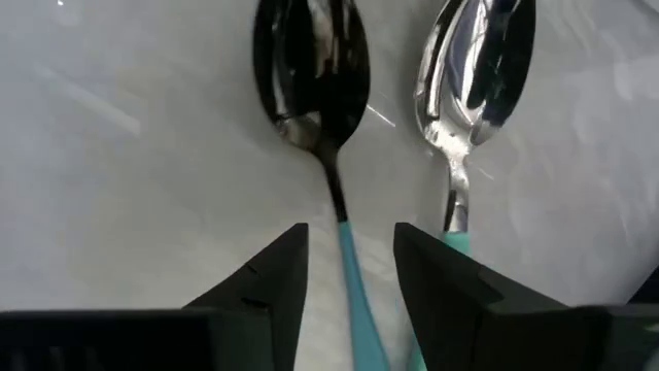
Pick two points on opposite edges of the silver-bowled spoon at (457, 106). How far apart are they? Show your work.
Physical size ≈ 3.3 cm
Edge pixels: (414, 95), (505, 120)
Size in pixels = √((505 - 414)² + (120 - 95)²) = 94 px
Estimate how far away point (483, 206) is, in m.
0.132
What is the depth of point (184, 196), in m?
0.114
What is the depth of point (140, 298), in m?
0.121
